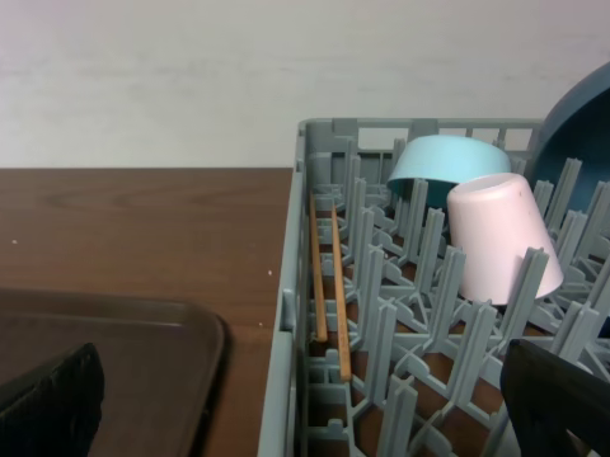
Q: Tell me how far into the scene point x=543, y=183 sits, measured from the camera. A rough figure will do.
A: 36 cm
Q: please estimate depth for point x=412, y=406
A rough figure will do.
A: 18 cm
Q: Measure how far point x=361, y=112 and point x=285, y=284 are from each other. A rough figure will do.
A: 41 cm
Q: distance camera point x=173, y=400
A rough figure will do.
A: 28 cm
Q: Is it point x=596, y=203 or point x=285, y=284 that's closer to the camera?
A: point x=285, y=284
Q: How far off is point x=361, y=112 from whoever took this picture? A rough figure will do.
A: 58 cm
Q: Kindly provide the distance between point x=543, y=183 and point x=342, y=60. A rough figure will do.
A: 30 cm
